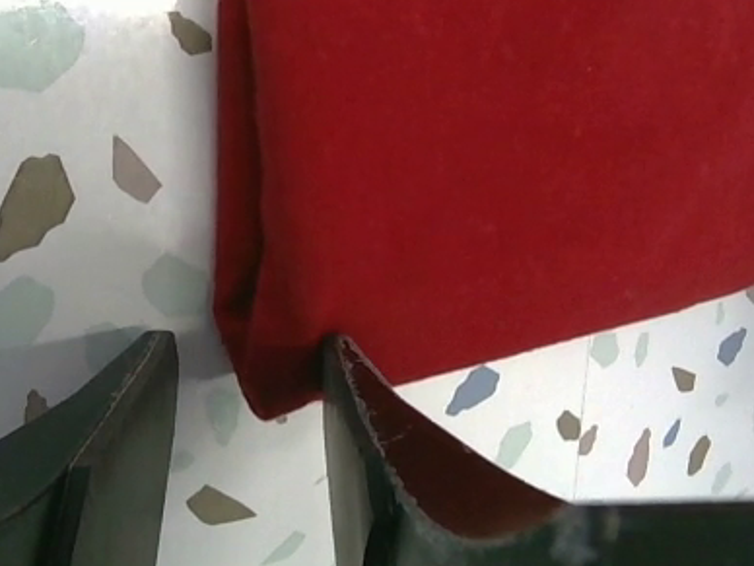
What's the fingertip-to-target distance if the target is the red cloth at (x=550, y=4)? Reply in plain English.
10.6 cm in a straight line.
